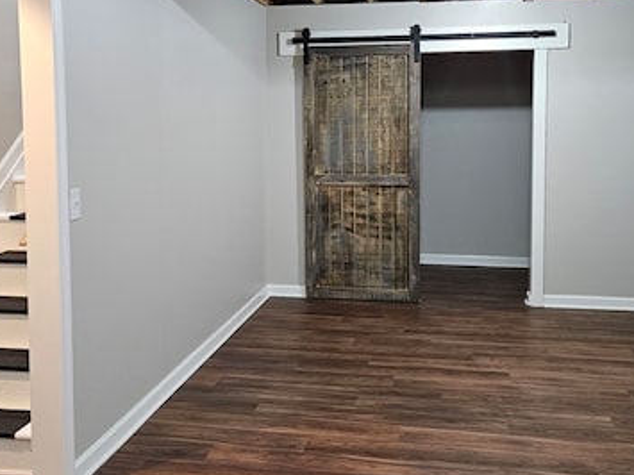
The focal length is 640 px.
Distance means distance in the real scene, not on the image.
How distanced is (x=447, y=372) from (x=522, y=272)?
9.42 feet

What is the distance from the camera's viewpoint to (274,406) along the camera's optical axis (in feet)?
11.1

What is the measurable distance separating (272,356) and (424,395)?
41.6 inches

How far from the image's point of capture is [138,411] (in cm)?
316

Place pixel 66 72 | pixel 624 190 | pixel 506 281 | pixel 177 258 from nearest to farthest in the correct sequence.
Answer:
pixel 66 72 → pixel 177 258 → pixel 624 190 → pixel 506 281

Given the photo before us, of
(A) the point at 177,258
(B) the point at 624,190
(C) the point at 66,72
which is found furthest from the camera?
(B) the point at 624,190

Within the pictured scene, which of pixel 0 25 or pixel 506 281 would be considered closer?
pixel 0 25

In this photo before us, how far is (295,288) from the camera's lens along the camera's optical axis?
550cm

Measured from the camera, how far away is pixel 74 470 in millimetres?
2630

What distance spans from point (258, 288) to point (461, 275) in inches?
83.1

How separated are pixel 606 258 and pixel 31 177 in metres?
4.22

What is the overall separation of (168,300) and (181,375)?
47cm

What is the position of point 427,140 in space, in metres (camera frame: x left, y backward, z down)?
(-1.16, -6.60, -1.02)

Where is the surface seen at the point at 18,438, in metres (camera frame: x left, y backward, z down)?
(1.22, -2.69, 0.81)

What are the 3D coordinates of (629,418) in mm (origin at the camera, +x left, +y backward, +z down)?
(-1521, -3204, 873)

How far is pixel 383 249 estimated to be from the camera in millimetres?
5272

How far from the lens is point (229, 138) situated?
4.42m

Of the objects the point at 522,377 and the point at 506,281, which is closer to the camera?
the point at 522,377

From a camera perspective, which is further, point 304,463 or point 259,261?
point 259,261

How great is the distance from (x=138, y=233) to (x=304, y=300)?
8.09 feet

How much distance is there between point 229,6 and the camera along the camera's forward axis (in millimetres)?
4305

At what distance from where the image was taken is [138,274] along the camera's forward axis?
3.12m

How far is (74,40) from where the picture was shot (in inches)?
97.3
